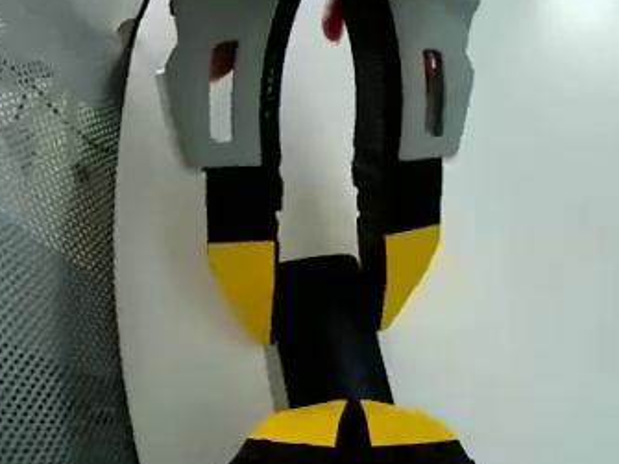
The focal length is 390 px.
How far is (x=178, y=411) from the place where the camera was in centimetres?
14.1

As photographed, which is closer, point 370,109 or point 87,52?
point 370,109

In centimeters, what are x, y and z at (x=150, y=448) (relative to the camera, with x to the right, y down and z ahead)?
(-6.8, 8.8, 13.3)

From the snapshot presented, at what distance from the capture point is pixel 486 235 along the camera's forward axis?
182 millimetres

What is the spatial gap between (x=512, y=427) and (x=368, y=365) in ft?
0.253

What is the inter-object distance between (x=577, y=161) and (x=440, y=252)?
0.130 m

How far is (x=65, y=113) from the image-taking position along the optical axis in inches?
6.74

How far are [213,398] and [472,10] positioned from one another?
0.167 meters

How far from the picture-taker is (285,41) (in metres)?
0.101

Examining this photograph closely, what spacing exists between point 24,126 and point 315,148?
0.497 ft

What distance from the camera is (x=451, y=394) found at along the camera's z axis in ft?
0.485

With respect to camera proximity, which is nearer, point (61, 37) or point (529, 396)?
point (529, 396)

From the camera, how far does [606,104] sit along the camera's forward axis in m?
0.241

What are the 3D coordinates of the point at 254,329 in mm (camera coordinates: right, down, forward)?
(-21, 36, 141)

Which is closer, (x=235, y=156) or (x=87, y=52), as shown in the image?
(x=235, y=156)

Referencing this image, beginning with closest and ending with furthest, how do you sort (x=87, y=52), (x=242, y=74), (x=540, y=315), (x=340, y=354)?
(x=242, y=74), (x=340, y=354), (x=540, y=315), (x=87, y=52)

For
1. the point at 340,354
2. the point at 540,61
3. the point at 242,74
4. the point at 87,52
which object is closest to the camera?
the point at 242,74

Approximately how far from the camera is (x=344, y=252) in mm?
175

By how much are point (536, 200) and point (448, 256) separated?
7.1 cm

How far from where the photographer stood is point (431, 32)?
0.097m

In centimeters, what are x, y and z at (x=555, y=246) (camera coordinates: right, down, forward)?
(13.2, 0.9, 18.1)

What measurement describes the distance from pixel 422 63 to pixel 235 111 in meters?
0.055

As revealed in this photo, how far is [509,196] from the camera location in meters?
0.193
